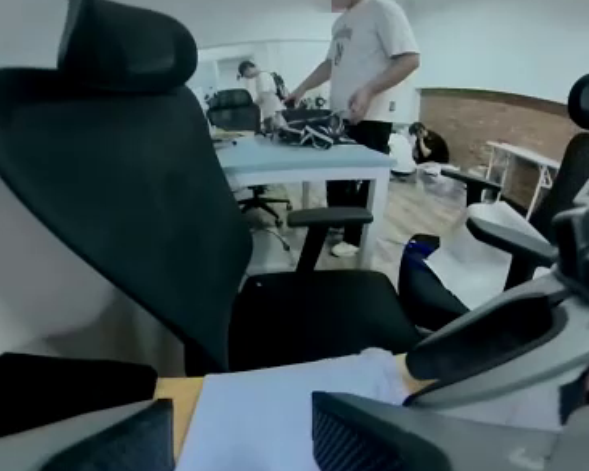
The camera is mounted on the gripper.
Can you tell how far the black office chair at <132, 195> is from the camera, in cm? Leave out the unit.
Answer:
23.8
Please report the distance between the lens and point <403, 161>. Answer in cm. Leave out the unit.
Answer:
335.1
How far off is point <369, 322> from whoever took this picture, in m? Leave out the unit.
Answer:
0.593
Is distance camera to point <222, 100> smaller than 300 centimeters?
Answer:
yes
